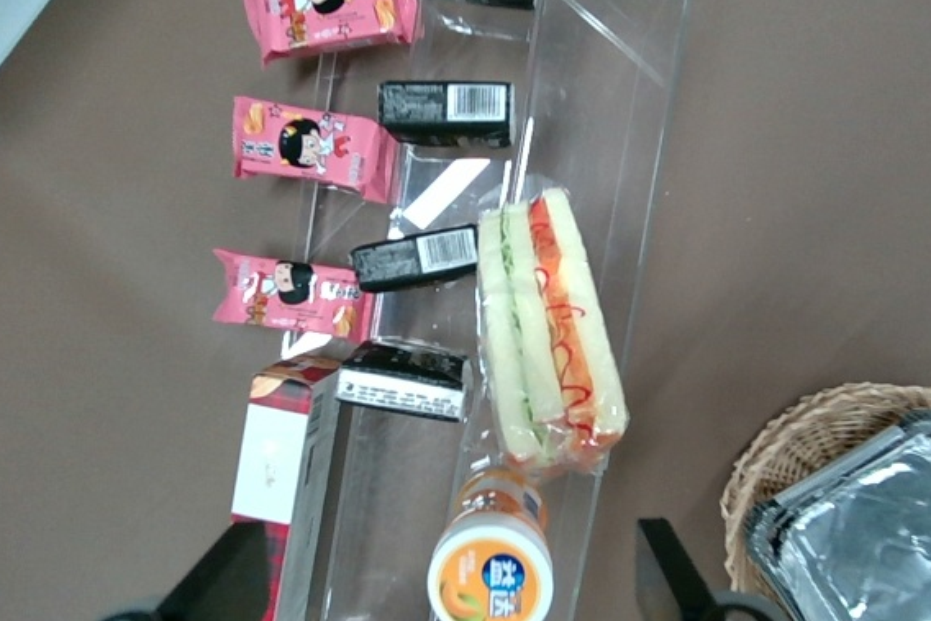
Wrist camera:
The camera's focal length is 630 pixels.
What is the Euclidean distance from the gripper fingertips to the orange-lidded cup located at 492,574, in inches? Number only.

5.1

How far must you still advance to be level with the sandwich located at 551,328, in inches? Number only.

5.0

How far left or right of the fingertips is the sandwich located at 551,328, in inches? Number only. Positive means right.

+1.3

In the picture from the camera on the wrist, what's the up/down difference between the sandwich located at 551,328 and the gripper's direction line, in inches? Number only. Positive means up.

+1.1

